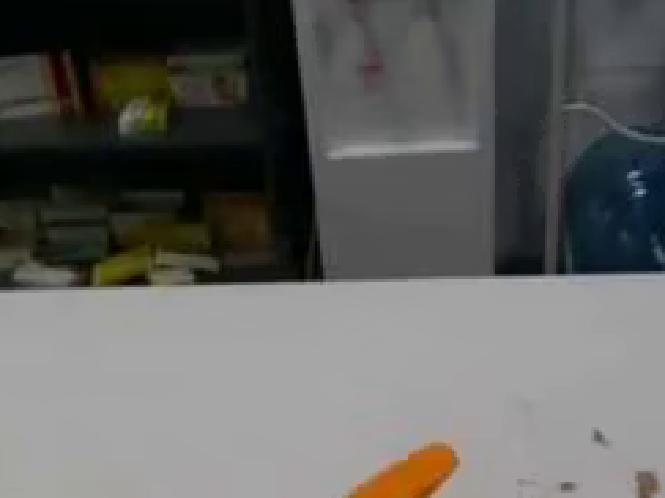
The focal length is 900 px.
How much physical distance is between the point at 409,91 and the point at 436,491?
1169mm

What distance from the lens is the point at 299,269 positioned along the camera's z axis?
1.828 m

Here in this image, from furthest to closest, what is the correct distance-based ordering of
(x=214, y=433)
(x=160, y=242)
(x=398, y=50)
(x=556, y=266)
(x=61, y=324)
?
1. (x=160, y=242)
2. (x=556, y=266)
3. (x=398, y=50)
4. (x=61, y=324)
5. (x=214, y=433)

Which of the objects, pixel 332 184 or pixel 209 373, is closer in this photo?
pixel 209 373

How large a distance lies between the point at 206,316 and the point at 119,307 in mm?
52

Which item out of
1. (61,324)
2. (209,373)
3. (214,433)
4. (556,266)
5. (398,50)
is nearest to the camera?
(214,433)

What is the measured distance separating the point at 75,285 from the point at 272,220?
429 mm

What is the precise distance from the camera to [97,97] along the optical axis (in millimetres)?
1796

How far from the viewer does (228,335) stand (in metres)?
0.445

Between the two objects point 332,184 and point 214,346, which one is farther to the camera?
point 332,184

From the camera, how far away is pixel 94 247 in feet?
6.152

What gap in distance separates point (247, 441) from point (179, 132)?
130.2cm

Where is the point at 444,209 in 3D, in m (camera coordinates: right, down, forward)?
(0.188, -0.063, 1.520)

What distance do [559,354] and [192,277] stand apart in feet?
4.683

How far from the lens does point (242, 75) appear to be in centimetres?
171.3

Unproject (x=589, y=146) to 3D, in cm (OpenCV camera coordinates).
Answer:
(46.5, -18.1, 164.8)

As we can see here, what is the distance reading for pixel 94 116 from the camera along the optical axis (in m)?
1.753

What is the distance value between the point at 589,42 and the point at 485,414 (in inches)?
58.94

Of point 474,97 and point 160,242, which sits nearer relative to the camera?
point 474,97

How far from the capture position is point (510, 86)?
1776 mm

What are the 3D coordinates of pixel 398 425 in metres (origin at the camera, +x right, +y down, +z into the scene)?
(0.028, 0.075, 0.374)

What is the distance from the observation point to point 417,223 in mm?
1537

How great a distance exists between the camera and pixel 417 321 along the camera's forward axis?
0.441 metres
